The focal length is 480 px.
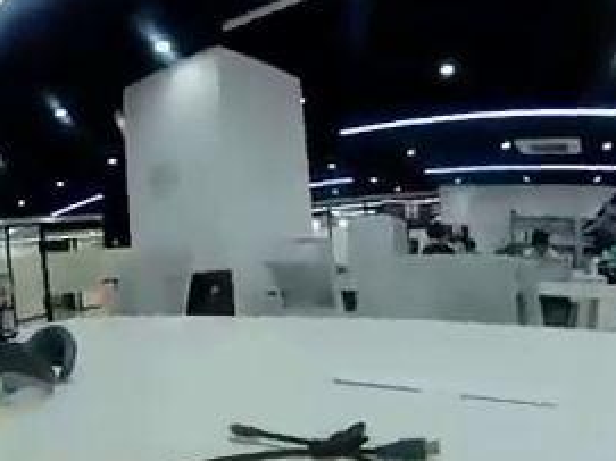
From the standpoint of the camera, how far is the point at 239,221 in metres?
3.265

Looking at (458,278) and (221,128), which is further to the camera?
(221,128)

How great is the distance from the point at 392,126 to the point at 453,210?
1292 mm

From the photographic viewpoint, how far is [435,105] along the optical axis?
5213mm

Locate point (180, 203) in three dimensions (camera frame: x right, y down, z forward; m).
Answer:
(-0.892, -0.218, 3.359)

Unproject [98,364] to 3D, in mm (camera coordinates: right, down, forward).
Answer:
(-391, 237, 810)

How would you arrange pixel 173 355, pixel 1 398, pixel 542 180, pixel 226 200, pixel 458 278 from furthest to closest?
1. pixel 542 180
2. pixel 226 200
3. pixel 458 278
4. pixel 173 355
5. pixel 1 398

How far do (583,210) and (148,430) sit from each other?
6.347m

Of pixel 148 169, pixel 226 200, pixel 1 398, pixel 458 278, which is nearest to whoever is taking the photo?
pixel 1 398

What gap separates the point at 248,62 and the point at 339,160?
2.817m

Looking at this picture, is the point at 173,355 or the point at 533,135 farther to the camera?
the point at 533,135

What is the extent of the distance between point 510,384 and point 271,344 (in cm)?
50.3

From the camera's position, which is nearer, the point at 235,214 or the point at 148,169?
the point at 235,214

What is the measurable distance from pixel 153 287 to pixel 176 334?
29.47 inches

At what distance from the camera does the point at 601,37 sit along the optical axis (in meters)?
3.349

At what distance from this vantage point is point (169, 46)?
3.313 meters

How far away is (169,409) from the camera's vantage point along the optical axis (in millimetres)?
505

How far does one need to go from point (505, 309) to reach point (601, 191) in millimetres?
5513

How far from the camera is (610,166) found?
18.335 feet

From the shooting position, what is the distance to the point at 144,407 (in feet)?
1.699

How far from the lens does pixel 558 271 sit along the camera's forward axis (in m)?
3.114

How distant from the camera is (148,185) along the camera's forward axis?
351.4cm

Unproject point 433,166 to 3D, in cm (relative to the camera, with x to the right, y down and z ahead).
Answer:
(162.9, -89.9, 618.5)
